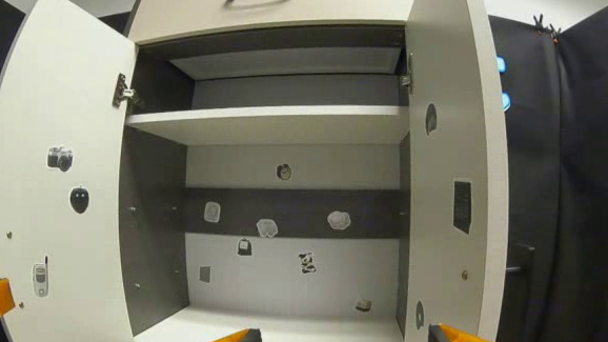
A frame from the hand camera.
What distance separates the spot at x=478, y=47 from the spot at x=205, y=243?
A. 132.1 centimeters
B. 237.8 centimeters
C. 73.4 centimeters
C.
How far into the scene is the spot at x=602, y=167, counting from the camera?
A. 47.3 centimeters
B. 71.5 centimeters
B.
What's the depth of the spot at x=478, y=47 in this frame?
A. 27.5 centimeters
B. 54.7 centimeters
C. 19.5 centimeters
D. 38.8 centimeters
C.
Order the spot at x=287, y=15 and the spot at x=301, y=165 by distance to the camera: which is closest?
A. the spot at x=287, y=15
B. the spot at x=301, y=165
A.
Figure out whether the spot at x=317, y=203 or the spot at x=495, y=242 is nearer the camera.
A. the spot at x=317, y=203
B. the spot at x=495, y=242
B.
Give the depth of the spot at x=205, y=243 relative to the camera.
A. 150.3 centimeters
B. 294.4 centimeters
C. 76.7 centimeters
D. 39.2 centimeters
C.
